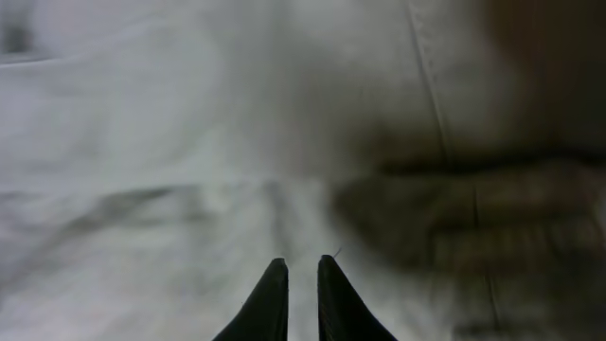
| Euclidean distance the spot at (39, 67) to the pale cloth located at (189, 142) | 11 cm |
| lens-to-pale cloth located at (189, 142) distance | 13 cm |
| the spot at (180, 263) distance from viewpoint | 14 cm |
| the spot at (55, 153) camera depth | 17 cm |
| distance camera to the spot at (187, 73) | 14 cm |
| distance between the spot at (180, 263) and the spot at (55, 153) | 10 cm |
| extra depth of the spot at (203, 43) over the spot at (491, 27) | 4 cm |
| the spot at (39, 67) distance to camera | 17 cm |
